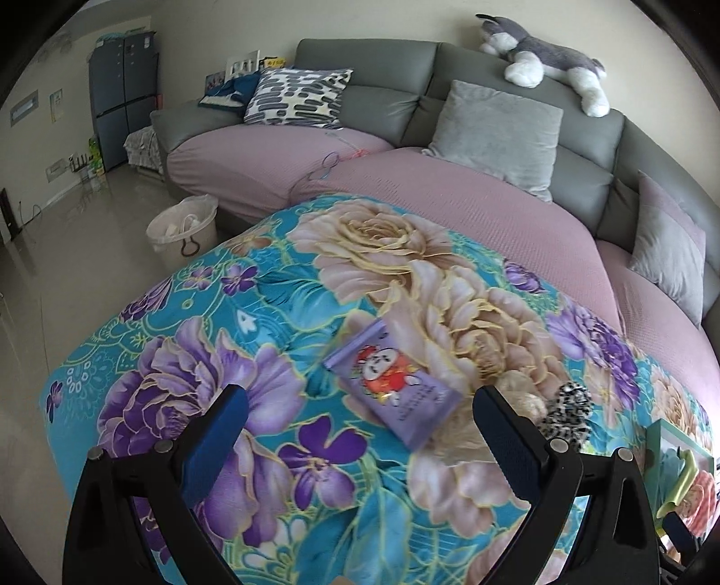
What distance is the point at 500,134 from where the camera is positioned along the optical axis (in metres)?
0.616

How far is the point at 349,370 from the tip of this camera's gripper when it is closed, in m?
0.091

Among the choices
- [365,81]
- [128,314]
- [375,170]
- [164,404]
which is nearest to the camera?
[164,404]

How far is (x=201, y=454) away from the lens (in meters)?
0.066

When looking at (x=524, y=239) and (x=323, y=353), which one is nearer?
(x=323, y=353)

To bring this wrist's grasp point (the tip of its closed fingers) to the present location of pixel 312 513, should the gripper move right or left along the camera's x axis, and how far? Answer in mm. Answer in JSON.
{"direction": "left", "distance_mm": 32}

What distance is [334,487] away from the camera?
16.8 centimetres

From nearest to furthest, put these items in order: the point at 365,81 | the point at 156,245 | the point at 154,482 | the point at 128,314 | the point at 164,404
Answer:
1. the point at 154,482
2. the point at 164,404
3. the point at 128,314
4. the point at 156,245
5. the point at 365,81

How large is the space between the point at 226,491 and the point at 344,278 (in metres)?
0.233

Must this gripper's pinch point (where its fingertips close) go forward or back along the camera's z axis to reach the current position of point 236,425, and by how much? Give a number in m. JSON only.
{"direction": "back", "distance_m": 0.036}

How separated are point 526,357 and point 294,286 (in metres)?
0.262

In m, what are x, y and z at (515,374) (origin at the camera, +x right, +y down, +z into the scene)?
(0.142, 0.059, 0.218)

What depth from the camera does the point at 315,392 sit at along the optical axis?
21.7 cm

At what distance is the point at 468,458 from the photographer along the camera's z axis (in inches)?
6.56

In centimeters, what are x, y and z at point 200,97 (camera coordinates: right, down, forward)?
(-74.0, -99.7, 84.6)

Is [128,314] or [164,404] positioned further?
[128,314]

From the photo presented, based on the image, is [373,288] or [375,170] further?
[375,170]

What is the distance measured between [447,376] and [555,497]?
195 millimetres

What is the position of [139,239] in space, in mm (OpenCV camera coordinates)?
(-1439, -462, 1352)

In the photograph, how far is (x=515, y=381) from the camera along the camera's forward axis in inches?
8.36

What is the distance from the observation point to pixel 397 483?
0.176 meters

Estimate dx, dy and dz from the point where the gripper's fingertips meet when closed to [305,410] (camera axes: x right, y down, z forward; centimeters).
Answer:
(-4.2, 4.5, 7.6)

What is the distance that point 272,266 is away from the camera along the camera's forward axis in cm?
30.3

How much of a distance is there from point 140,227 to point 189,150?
1.131 metres

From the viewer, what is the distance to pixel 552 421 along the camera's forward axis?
0.159 meters

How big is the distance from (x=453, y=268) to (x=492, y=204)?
0.974ft

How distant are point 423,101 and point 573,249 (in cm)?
80.2
